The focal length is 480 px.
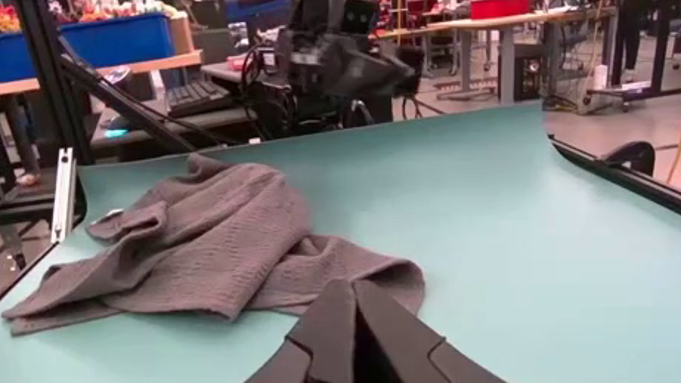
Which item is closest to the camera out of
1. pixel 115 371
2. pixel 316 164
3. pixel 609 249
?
pixel 115 371

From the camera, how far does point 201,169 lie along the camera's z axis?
68.6 centimetres

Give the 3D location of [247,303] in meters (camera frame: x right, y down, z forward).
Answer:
(-0.088, 0.106, 0.442)

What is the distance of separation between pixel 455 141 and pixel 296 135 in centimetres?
27.4

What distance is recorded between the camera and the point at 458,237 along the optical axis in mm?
557

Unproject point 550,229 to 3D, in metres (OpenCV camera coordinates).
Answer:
(0.234, 0.044, 0.557)

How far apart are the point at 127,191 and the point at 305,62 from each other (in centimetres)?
38.0

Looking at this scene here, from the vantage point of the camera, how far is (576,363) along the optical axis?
1.134 feet

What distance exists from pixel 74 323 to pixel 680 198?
0.670 meters

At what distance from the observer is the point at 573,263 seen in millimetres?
484

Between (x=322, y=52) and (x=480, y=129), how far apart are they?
0.403m

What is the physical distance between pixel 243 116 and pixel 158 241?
1.652 feet

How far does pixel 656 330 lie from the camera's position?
380 millimetres

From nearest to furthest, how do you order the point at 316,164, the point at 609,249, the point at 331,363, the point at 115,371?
1. the point at 331,363
2. the point at 115,371
3. the point at 609,249
4. the point at 316,164

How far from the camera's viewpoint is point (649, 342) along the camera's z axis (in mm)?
367

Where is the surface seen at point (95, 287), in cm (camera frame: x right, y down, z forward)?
(-24.5, 9.6, 45.3)

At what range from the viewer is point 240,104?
103.7 cm

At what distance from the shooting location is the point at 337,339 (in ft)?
0.243

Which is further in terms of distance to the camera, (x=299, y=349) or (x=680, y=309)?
(x=680, y=309)

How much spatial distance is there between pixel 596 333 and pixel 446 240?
0.645 ft

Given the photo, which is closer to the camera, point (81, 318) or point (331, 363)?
point (331, 363)

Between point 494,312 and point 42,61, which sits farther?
point 42,61

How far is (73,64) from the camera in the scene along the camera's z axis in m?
0.702
